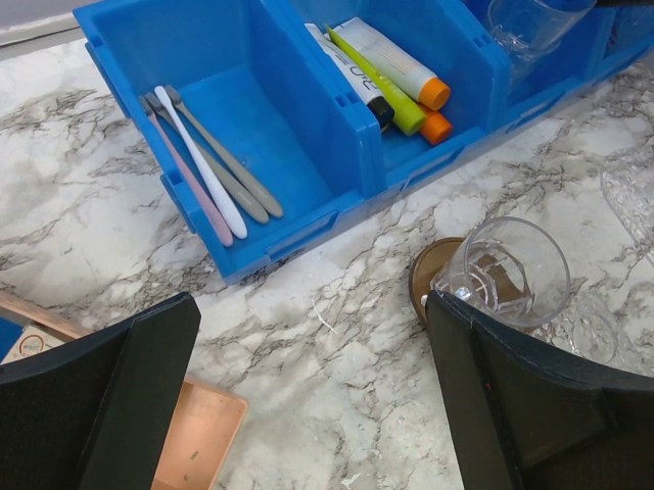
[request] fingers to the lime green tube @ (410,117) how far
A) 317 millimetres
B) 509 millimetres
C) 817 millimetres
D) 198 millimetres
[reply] A)
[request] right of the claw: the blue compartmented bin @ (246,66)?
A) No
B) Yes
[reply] A)
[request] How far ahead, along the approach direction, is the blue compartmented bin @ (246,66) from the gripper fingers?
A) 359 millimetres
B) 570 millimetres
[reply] A)
